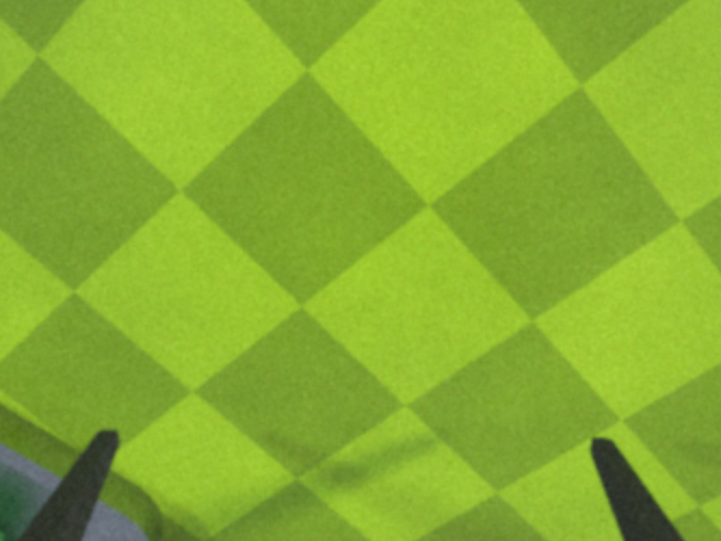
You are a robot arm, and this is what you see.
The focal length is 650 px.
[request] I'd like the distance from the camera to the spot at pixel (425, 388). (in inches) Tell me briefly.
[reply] Close to 6.4 inches.
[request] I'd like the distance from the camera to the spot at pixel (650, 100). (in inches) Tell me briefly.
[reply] Close to 5.1 inches.
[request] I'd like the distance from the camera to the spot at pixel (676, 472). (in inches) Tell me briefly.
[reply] Close to 6.8 inches.
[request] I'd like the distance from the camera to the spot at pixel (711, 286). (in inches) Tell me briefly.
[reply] Close to 5.9 inches.
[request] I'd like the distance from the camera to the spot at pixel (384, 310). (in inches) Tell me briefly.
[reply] Close to 6.0 inches.
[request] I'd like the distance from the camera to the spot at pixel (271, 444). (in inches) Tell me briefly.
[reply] Close to 6.8 inches.
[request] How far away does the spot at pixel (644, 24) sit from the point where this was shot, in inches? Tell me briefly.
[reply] 4.9 inches or so.
